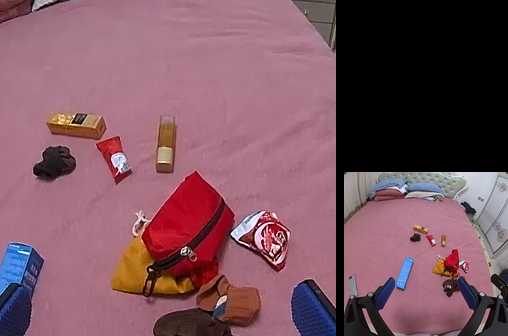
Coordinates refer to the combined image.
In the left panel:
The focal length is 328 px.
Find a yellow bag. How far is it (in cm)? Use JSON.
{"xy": [141, 273], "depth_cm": 43.4}
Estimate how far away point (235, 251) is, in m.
0.468
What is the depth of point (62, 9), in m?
1.201
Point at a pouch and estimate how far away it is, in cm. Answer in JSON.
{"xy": [188, 232], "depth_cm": 41.0}
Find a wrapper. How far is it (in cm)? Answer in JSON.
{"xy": [264, 237], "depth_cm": 44.4}
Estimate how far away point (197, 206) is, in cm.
43.0
